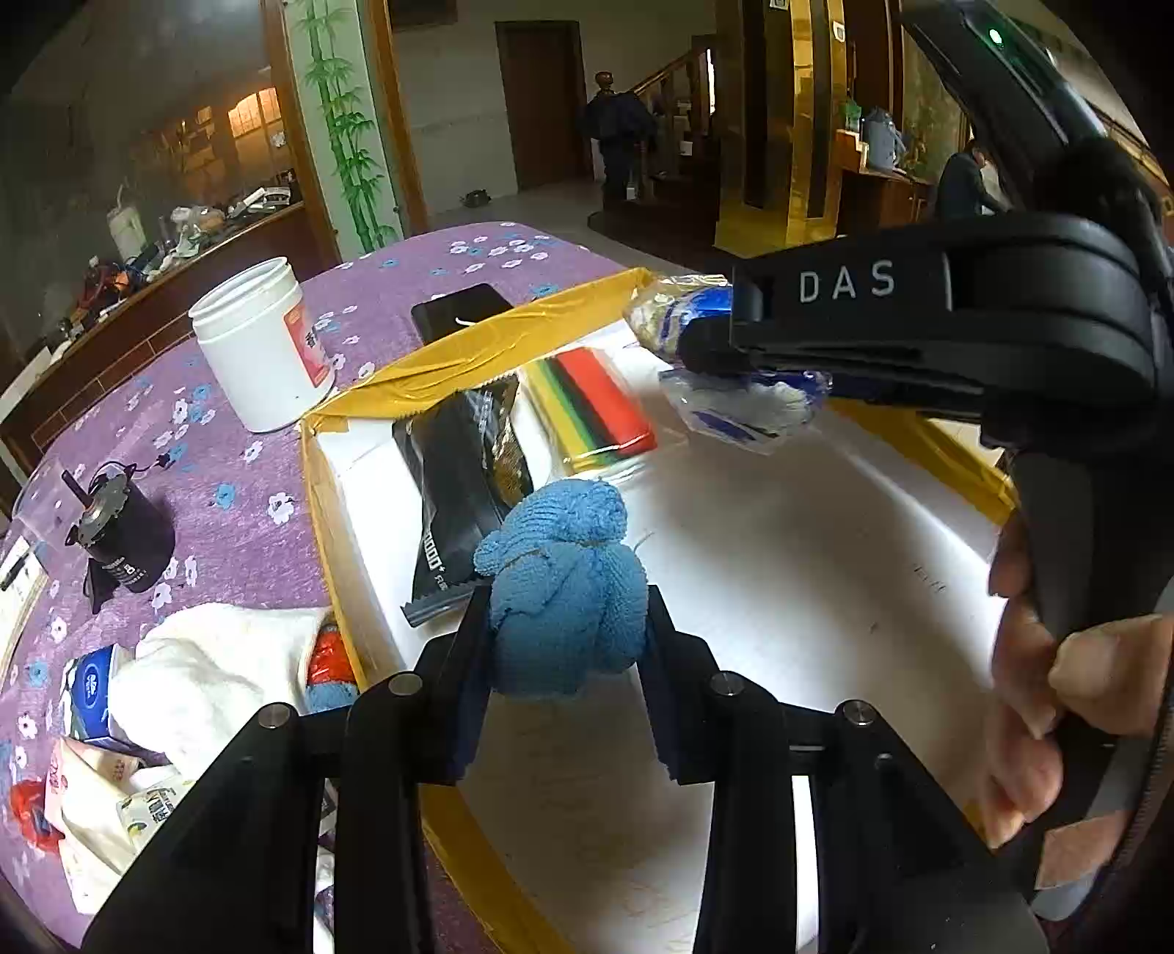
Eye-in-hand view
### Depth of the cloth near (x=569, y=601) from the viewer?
The depth is 9.4 cm.

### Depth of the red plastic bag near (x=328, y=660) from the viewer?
The depth is 13.1 cm.

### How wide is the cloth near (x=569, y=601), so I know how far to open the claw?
roughly 3.6 cm

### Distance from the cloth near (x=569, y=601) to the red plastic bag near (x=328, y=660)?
Roughly 9.6 cm.

